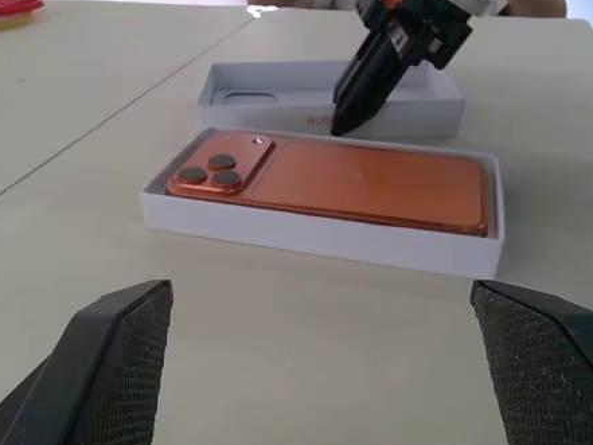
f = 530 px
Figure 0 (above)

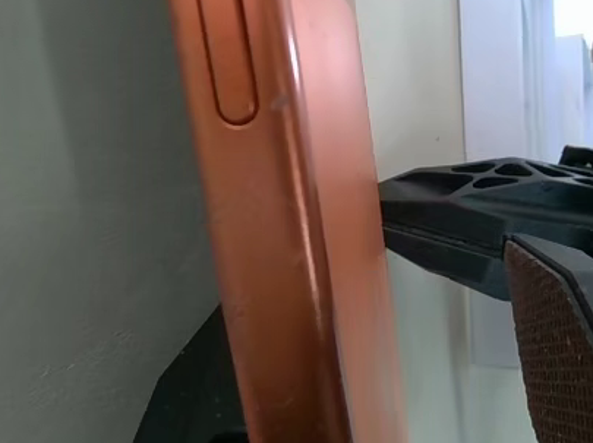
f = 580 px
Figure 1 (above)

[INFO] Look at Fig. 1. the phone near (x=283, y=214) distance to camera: 5.7 cm
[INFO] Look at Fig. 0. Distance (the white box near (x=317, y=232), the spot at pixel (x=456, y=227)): 6.2 cm
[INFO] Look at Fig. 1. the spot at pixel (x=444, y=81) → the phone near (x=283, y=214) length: 15.2 cm
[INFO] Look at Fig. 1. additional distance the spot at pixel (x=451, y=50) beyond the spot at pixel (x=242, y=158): 14.2 cm
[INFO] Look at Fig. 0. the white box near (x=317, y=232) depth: 25.0 cm
